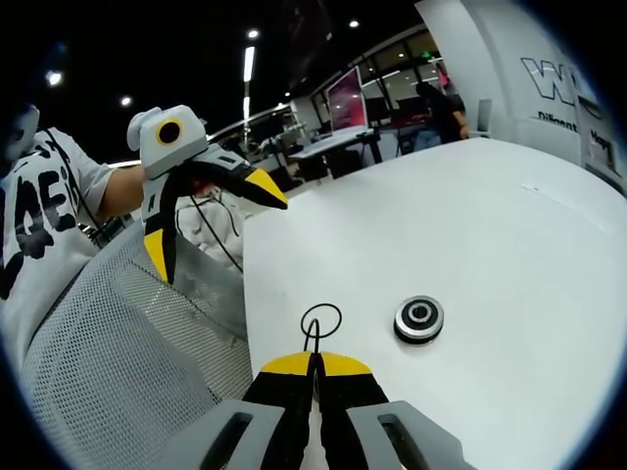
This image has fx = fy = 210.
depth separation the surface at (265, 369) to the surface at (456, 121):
1224 millimeters
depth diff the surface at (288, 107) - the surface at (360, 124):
3650 millimeters
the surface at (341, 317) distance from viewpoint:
197 millimeters
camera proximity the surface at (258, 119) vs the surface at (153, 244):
The surface at (153, 244)
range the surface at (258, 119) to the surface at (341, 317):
5362 millimeters
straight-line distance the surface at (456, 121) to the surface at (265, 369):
2161 millimeters
